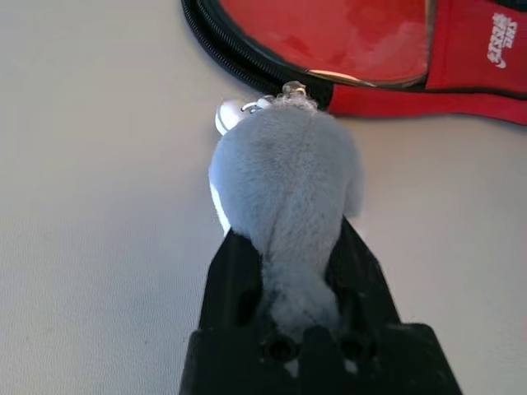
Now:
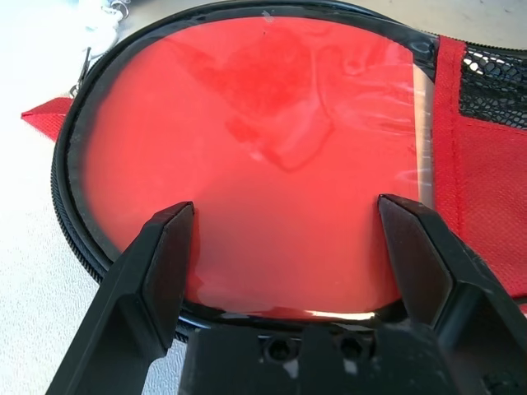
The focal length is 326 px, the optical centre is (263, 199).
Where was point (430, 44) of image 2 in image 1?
out of view
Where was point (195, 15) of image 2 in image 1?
out of view
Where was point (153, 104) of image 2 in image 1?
out of view
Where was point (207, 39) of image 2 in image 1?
out of view
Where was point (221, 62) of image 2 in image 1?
out of view
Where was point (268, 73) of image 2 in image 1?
out of view
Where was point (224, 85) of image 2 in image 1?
out of view
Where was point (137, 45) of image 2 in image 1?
out of view
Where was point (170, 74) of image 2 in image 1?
out of view
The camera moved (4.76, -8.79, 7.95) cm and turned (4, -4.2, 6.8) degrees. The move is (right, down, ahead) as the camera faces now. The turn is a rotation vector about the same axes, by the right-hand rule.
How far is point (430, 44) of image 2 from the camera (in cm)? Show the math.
Match in image 1: out of view, so can't triangulate
Depth ≈ 16.2 cm
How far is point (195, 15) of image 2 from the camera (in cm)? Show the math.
Match in image 1: out of view, so can't triangulate
Depth ≈ 18.2 cm
